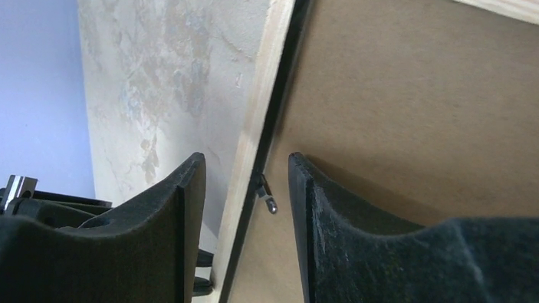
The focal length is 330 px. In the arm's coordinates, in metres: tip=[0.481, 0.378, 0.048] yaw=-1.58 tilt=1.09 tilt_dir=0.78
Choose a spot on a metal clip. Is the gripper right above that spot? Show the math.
Metal clip: pixel (264, 192)
Going straight down, the gripper lands at: (282, 150)
Offset right in the picture ≈ -0.011 m
Offset up in the picture ≈ -0.025 m
Picture right, in the arm's axes = (cos(yaw), sin(yaw)) = (cos(-1.58), sin(-1.58)) = (-0.009, -1.000)
Picture up, in the arm's axes = (-sin(yaw), cos(yaw)) = (1.000, -0.009)
Move = offset right × picture right + offset up × picture up = -0.011 × (-0.009, -1.000) + (-0.025) × (1.000, -0.009) = (-0.025, 0.011) m
New position = tip + move = (0.481, 0.378) + (-0.025, 0.011) = (0.456, 0.389) m
Length of the move = √((-0.025)² + 0.011²) = 0.027 m
Lined up (within 0.02 m)? 0.027 ≥ 0.02, so no
